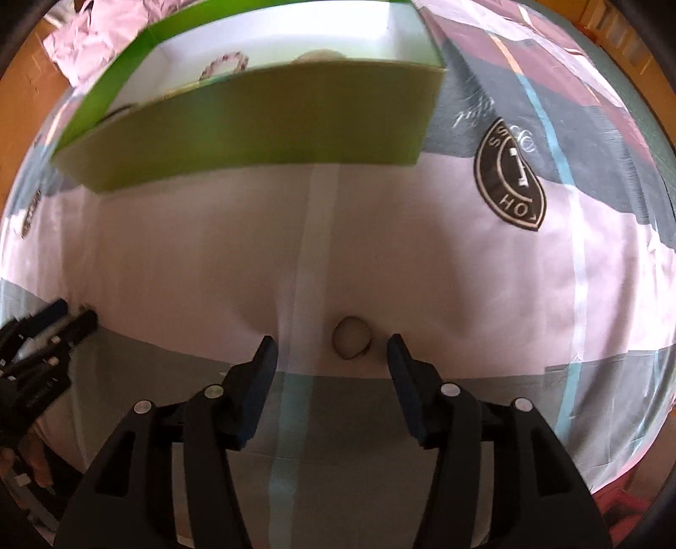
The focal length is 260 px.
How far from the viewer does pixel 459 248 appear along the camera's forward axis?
0.130 m

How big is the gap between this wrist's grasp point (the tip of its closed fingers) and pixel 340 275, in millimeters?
37

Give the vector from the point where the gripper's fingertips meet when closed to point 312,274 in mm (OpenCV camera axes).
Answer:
(-12, -37, 3)

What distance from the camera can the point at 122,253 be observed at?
0.144 m

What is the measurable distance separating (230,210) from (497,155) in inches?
6.60

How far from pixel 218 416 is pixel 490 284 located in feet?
0.457

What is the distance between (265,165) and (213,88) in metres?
0.067

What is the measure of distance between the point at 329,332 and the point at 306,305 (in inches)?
0.70

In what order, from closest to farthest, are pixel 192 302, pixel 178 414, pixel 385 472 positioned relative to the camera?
pixel 178 414 → pixel 385 472 → pixel 192 302

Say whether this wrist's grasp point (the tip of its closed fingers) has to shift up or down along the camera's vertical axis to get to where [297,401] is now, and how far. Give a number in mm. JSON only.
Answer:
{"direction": "down", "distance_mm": 27}

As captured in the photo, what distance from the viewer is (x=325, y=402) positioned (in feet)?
0.392

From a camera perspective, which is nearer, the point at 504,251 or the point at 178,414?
the point at 178,414

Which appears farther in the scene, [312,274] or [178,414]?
[312,274]

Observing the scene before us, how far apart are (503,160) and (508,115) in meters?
0.077

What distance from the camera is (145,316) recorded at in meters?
0.134

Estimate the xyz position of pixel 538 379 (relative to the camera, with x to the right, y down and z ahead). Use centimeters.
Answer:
(12.2, 6.2, 10.9)

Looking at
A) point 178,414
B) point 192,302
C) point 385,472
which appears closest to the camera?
point 178,414

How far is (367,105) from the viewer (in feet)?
0.318

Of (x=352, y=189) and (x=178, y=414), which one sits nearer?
(x=178, y=414)

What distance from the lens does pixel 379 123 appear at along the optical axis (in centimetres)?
10.9

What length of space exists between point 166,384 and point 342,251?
0.437 ft

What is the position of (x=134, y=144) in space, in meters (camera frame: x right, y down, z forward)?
(-0.121, -0.080, 0.108)

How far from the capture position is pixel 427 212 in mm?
135

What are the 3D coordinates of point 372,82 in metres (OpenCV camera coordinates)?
(0.016, -0.078, 0.083)

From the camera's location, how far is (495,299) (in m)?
0.122

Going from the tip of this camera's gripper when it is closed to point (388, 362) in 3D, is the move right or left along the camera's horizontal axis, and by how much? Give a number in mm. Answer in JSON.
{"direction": "right", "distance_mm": 25}

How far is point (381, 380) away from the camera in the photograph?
12.0 cm
